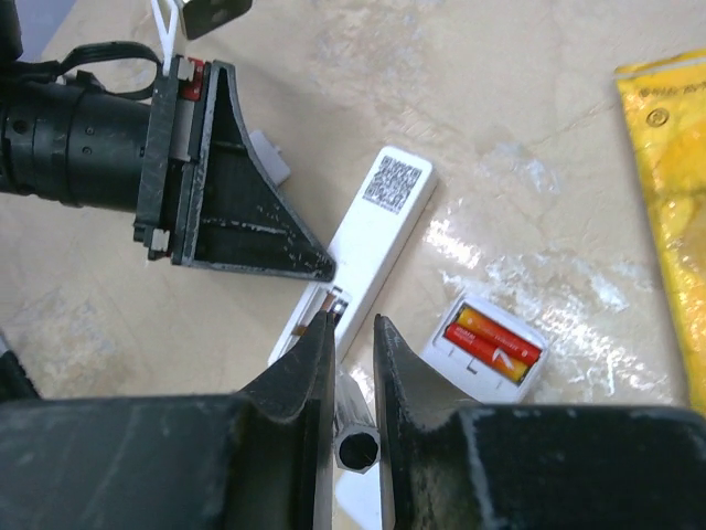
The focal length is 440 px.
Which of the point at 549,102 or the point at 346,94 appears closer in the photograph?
the point at 549,102

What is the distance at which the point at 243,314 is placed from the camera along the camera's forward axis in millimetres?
292

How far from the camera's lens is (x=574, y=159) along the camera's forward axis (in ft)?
0.77

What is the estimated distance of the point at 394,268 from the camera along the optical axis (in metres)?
0.26

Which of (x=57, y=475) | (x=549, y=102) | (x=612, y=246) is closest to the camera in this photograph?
(x=57, y=475)

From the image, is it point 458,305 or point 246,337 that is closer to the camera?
point 458,305

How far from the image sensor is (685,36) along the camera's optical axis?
0.747ft

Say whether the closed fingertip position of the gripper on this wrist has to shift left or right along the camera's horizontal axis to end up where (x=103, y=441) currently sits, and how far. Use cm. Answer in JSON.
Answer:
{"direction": "left", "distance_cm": 1.8}

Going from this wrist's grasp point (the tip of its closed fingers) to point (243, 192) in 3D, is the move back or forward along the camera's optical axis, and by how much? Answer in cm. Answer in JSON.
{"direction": "forward", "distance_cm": 7.0}

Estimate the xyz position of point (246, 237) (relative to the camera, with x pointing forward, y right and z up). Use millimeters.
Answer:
(222, -59, 17)

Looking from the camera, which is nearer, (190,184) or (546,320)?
(190,184)

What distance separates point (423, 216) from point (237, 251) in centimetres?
11.0

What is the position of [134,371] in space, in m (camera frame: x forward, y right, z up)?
(0.317, -0.168, -0.073)

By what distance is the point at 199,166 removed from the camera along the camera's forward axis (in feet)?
0.66

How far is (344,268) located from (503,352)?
0.10 meters

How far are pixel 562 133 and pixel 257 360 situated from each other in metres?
0.23

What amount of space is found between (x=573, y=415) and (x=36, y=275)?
45.6 centimetres

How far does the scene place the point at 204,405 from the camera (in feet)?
0.11

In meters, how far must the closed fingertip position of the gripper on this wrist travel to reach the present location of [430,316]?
0.11

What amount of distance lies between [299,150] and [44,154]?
0.15 meters

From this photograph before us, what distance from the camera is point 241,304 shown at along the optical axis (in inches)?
11.60

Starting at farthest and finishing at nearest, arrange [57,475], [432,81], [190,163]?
[432,81] → [190,163] → [57,475]

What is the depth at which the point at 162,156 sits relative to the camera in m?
0.19

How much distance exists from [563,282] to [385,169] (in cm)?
11.5

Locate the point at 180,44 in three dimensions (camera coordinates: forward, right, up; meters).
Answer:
(0.201, -0.085, 0.106)

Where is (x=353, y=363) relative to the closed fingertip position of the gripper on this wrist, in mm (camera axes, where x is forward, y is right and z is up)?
(109, -4, -37)

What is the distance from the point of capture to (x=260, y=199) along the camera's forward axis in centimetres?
22.3
